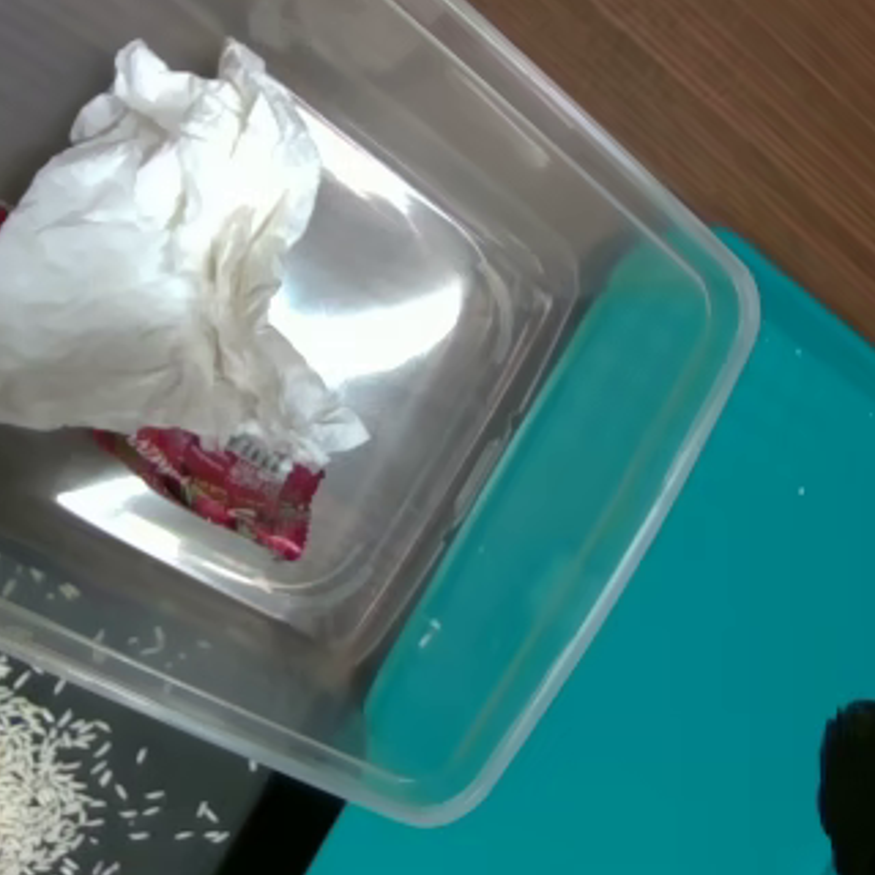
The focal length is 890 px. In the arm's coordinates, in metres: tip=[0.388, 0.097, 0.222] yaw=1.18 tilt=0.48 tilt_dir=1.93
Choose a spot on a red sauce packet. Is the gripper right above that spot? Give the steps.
Red sauce packet: at (231, 485)
Where the gripper would land: (183, 452)
Gap right in the image ≈ 0.014 m
Gap up in the image ≈ -0.011 m
Image right, in the arm's axes = (cos(yaw), sin(yaw)) = (cos(1.18), sin(1.18)) = (0.381, 0.925)
Image up, in the arm's axes = (-sin(yaw), cos(yaw)) = (-0.925, 0.381)
Move = gap right * image right + gap up * image up = 0.014 * (0.381, 0.925) + (-0.011) * (-0.925, 0.381) = (0.016, 0.009) m
Goal = tip + move = (0.388, 0.097) + (0.016, 0.009) = (0.404, 0.106) m
Length of the move = sqrt(0.016^2 + 0.009^2) = 0.018 m
Lined up (within 0.02 m)? 0.018 < 0.02, so yes
